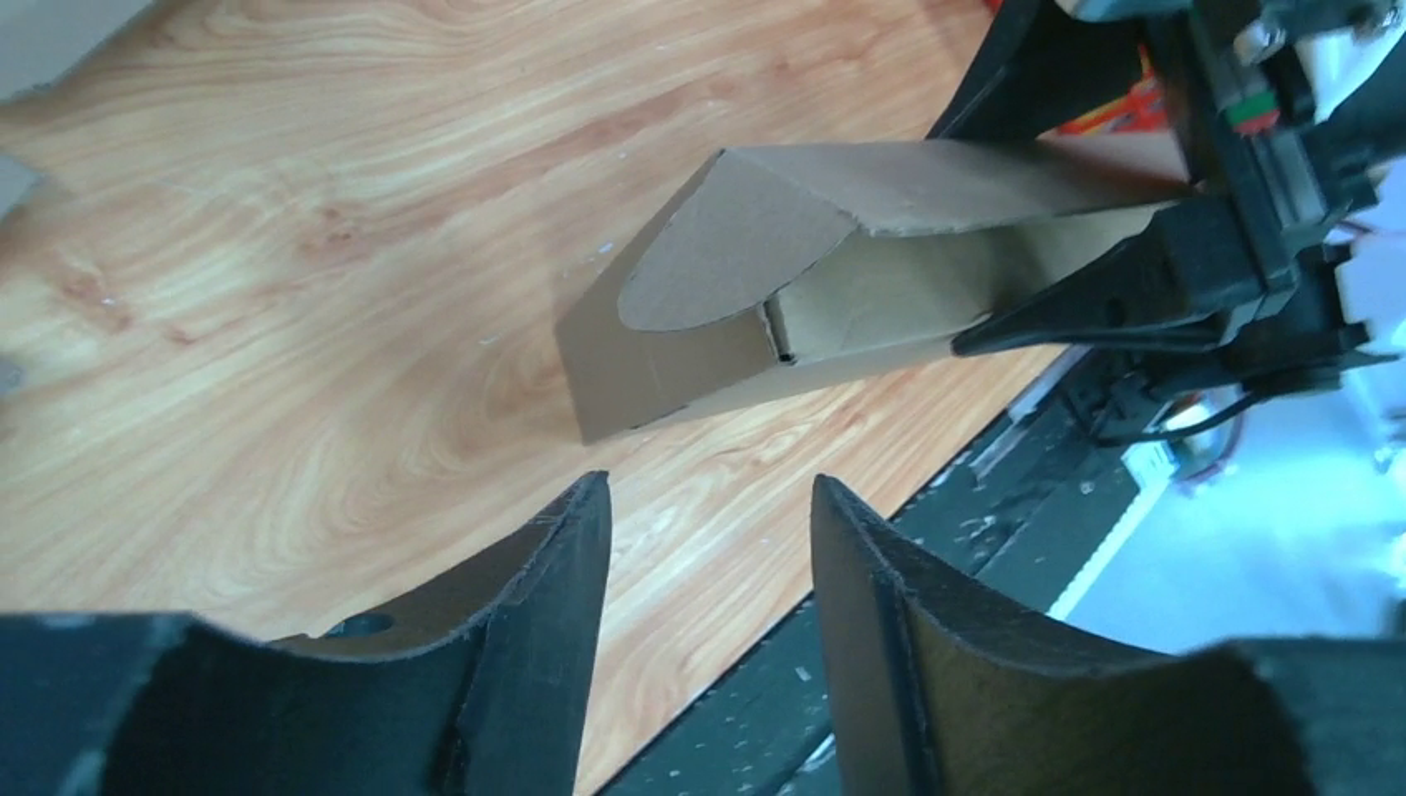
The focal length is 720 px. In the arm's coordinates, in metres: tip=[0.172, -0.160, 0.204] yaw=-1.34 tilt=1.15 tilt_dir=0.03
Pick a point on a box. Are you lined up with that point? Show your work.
Box: pixel (690, 315)
Going straight down, the gripper lands at: (530, 527)
Gap right in the picture ≈ 0.003 m
Gap up in the picture ≈ 0.045 m
Picture right, in the arm's axes = (cos(yaw), sin(yaw)) = (cos(-1.34), sin(-1.34)) = (0.229, -0.973)
Picture up, in the arm's axes = (-sin(yaw), cos(yaw)) = (0.973, 0.229)
Move = gap right × picture right + gap up × picture up = 0.003 × (0.229, -0.973) + 0.045 × (0.973, 0.229) = (0.044, 0.007) m
Goal = tip + move = (0.172, -0.160) + (0.044, 0.007) = (0.216, -0.153) m
Distance to move = √(0.044² + 0.007²) = 0.045 m
Lined up (within 0.02 m)? 0.045 ≥ 0.02, so no
